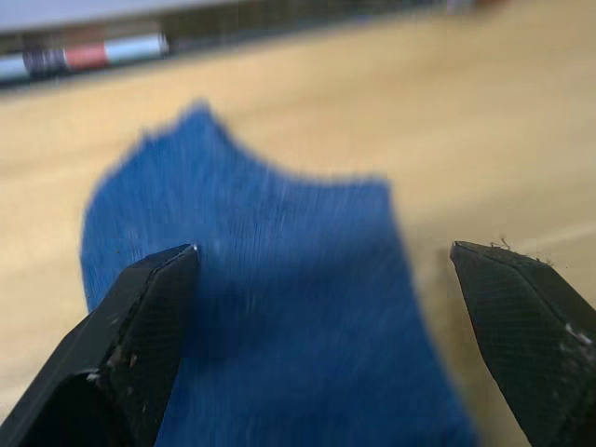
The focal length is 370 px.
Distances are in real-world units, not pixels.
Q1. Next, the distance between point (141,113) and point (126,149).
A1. 1.4 centimetres.

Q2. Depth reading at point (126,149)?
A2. 11.2 centimetres.

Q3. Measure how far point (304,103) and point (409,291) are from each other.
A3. 6.9 centimetres.

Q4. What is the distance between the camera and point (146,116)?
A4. 11.6 centimetres.

